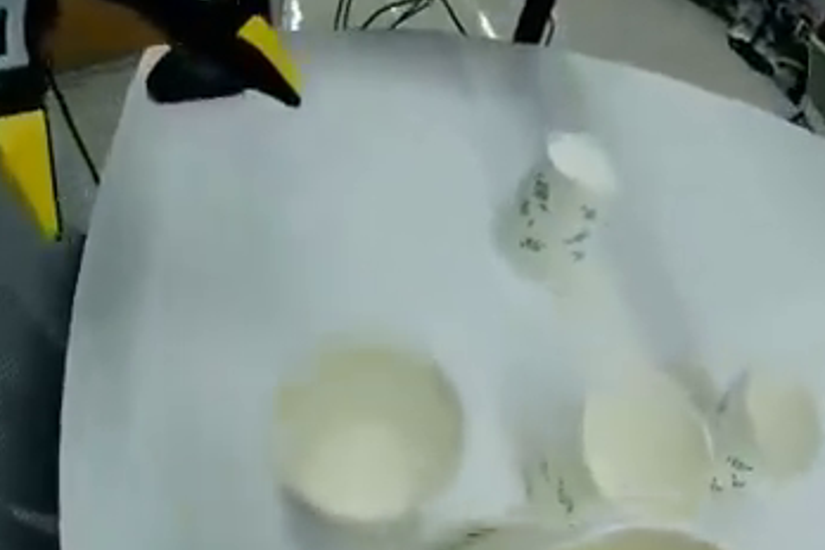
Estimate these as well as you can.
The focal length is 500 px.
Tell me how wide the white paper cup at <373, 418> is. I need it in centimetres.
About 6.5 cm.
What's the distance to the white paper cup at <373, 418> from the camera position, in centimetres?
17.3 cm from the camera.
